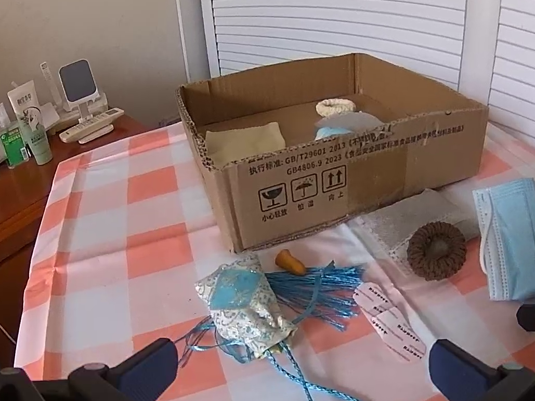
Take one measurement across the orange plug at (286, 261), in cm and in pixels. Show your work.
Real span ~ 2.4 cm
Edges: (277, 253), (301, 275)
Span in the image = sqrt((301 - 277)**2 + (275 - 253)**2) = 33 px
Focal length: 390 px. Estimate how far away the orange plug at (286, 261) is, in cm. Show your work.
Depth = focal length * real span / span in the image = 390 * 2.4 / 33 = 28.4 cm
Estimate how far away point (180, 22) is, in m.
0.89
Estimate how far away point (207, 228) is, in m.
0.32
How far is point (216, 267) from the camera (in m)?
0.29
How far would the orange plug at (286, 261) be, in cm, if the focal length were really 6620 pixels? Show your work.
Depth = focal length * real span / span in the image = 6620 * 2.4 / 33 = 481.5 cm
